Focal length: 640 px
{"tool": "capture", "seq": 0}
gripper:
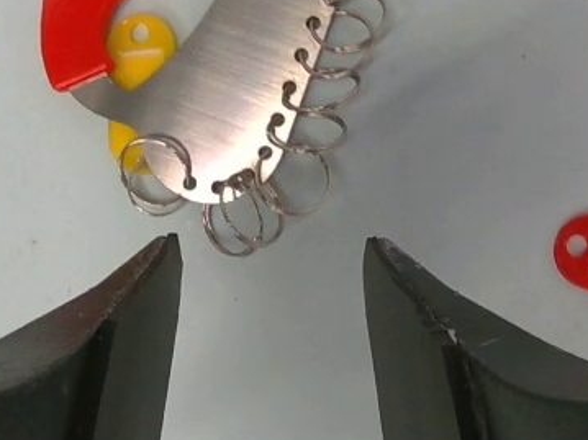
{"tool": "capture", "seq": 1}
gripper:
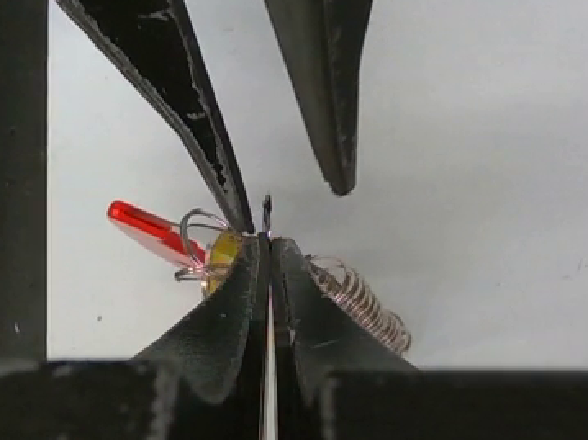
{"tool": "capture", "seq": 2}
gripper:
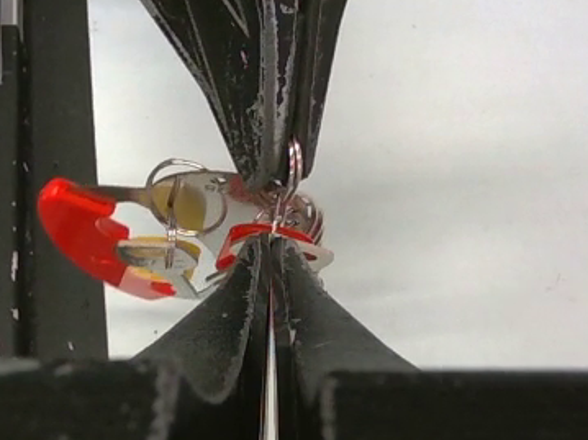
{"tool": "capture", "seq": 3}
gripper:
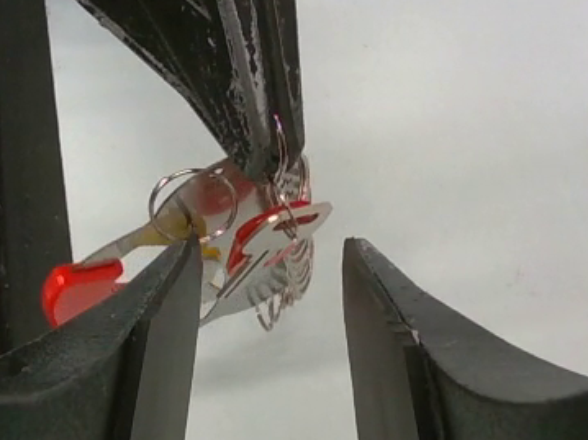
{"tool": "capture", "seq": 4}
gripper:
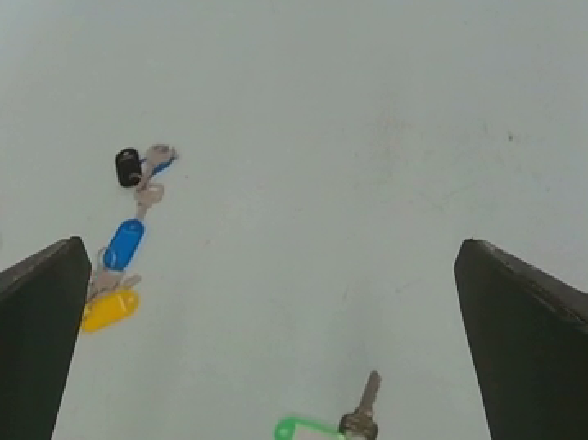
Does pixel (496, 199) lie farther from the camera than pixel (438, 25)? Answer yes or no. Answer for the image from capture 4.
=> No.
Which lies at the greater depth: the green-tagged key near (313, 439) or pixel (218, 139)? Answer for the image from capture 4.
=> Pixel (218, 139) is the more distant one.
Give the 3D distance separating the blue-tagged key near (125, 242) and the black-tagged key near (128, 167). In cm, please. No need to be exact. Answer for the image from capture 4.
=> Roughly 8 cm in a straight line.
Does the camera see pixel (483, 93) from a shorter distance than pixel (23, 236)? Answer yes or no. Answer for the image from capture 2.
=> No.
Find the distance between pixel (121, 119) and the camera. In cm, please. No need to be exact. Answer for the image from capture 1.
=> Somewhere near 32 cm.
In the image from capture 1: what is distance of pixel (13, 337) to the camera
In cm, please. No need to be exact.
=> About 29 cm from the camera.
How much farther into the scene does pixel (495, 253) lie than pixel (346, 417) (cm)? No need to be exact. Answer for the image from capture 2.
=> 34 cm.
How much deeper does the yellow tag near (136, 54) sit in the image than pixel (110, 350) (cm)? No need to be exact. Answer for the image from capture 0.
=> Approximately 10 cm.
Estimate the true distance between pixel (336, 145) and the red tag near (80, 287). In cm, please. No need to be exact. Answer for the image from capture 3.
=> Somewhere around 26 cm.
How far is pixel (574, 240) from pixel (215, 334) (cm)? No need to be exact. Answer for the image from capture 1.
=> About 27 cm.
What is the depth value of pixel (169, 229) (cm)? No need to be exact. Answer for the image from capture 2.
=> 17 cm.
